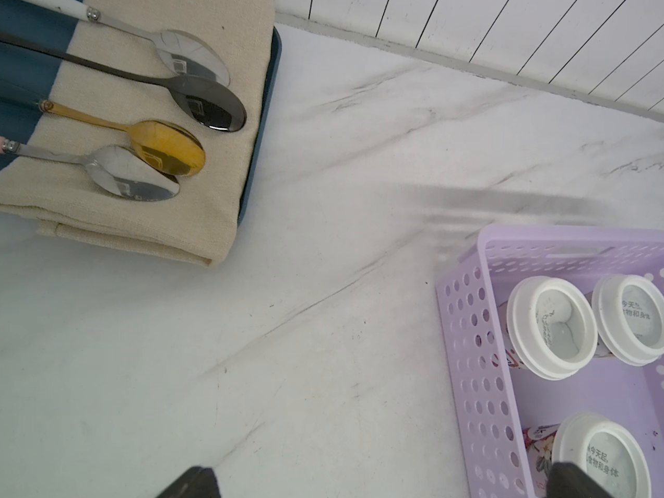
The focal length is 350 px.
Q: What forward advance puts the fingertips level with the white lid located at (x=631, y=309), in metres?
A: That'd be 0.191 metres.
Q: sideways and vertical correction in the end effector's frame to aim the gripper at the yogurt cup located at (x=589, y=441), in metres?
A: Move the gripper 0.144 metres to the right and 0.105 metres down.
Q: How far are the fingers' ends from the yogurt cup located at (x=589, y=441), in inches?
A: That's about 8.0 inches.
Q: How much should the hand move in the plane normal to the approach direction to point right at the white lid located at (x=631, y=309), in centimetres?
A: The alignment correction needed for the white lid located at (x=631, y=309) in gripper coordinates is 22.0 centimetres to the right and 6.7 centimetres down.
